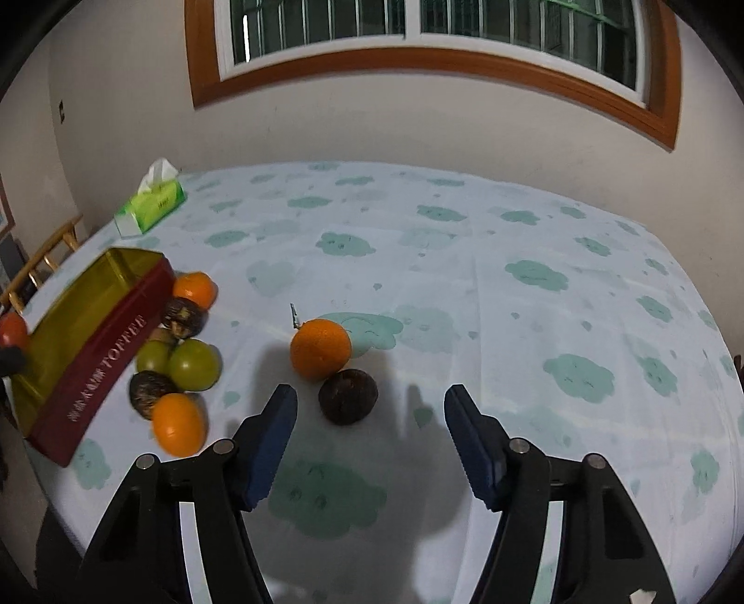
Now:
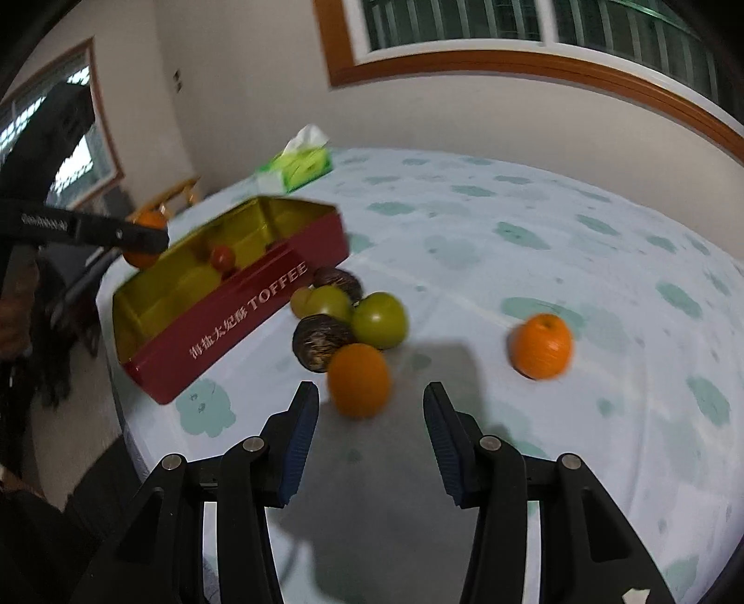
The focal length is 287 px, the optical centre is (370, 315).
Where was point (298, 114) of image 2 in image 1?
[165, 140]
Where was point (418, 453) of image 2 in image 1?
hidden
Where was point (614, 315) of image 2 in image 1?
[442, 311]
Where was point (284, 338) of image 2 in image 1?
hidden
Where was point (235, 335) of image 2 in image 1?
[100, 395]
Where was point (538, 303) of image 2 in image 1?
[349, 316]
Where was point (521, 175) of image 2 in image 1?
[365, 174]
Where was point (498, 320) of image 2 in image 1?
hidden
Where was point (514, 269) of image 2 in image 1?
[329, 283]
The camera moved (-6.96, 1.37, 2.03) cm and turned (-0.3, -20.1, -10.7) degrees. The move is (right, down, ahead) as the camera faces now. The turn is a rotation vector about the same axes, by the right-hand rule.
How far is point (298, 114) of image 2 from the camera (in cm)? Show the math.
Same point in image 1: (165, 140)
Lens distortion: too large to triangulate
Depth by eye ≈ 100.4 cm
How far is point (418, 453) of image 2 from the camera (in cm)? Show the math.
Same point in image 1: hidden, so can't triangulate
Depth by eye ≈ 13.5 cm
